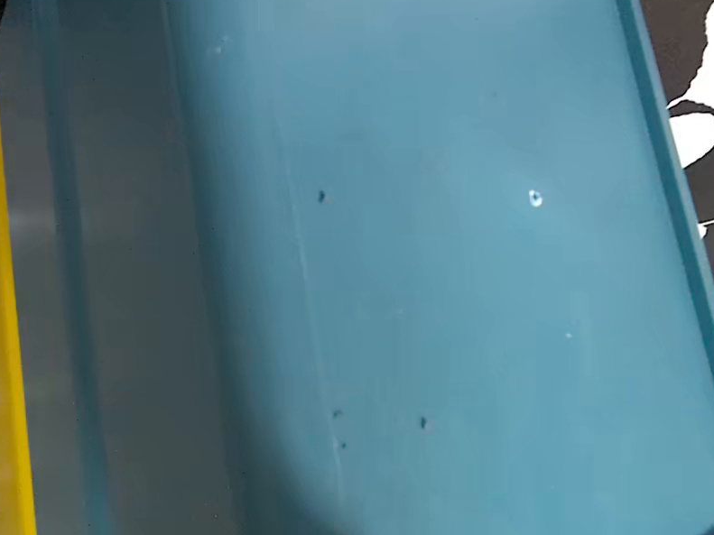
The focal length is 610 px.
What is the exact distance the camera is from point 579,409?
0.147m

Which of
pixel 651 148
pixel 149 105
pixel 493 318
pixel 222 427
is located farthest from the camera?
pixel 651 148

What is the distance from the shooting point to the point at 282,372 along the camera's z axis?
0.088m

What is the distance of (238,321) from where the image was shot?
88 millimetres

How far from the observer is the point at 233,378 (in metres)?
0.087

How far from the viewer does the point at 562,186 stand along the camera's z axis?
0.167m

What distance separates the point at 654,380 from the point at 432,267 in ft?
0.291

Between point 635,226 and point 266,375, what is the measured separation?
0.469ft

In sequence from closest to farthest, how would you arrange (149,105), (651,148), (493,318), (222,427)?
(222,427), (149,105), (493,318), (651,148)

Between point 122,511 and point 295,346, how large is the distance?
6.1cm

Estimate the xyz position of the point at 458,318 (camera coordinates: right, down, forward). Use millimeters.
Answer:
(20, 10, 127)

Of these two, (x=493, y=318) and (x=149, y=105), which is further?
(x=493, y=318)

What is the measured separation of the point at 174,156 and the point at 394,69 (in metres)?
0.056

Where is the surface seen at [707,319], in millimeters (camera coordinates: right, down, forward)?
(111, 16, 202)

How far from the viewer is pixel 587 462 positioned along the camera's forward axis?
5.67 inches

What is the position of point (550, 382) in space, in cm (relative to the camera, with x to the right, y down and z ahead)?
(4.4, 2.5, 14.2)

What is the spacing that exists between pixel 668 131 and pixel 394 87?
0.411 feet

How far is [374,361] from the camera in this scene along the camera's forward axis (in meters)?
0.109

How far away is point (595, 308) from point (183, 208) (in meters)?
0.114

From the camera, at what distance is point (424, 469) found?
0.110 m

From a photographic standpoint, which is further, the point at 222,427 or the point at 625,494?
the point at 625,494

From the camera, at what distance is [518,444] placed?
5.08 inches
